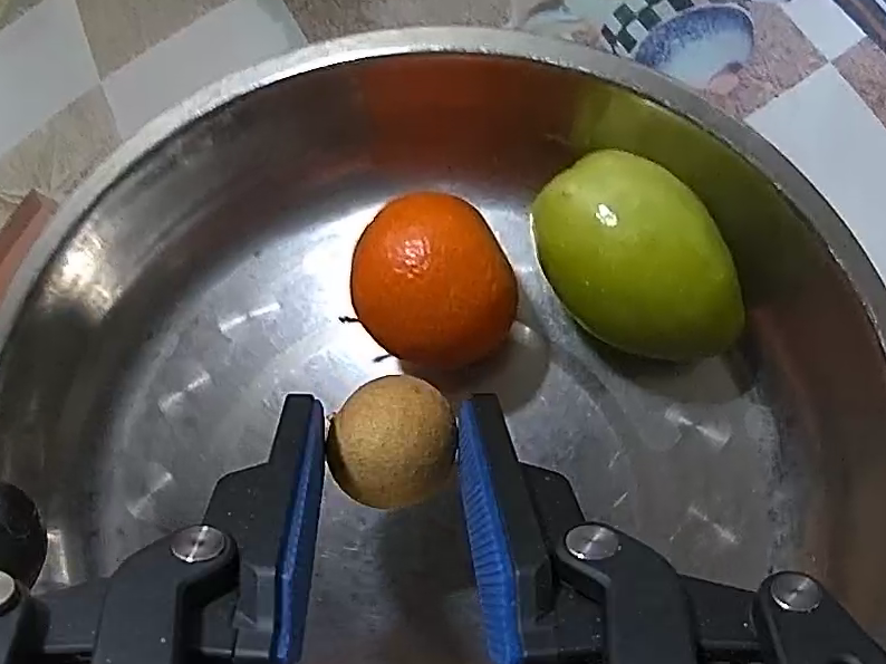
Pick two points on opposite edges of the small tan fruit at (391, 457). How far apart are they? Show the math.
Actual size ≈ 2.6 cm
Endpoints: (391, 375), (391, 508)
Apparent size = 508 - 375 = 133 px
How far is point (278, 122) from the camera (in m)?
0.171
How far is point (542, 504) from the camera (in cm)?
9.1
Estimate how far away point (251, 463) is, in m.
0.169
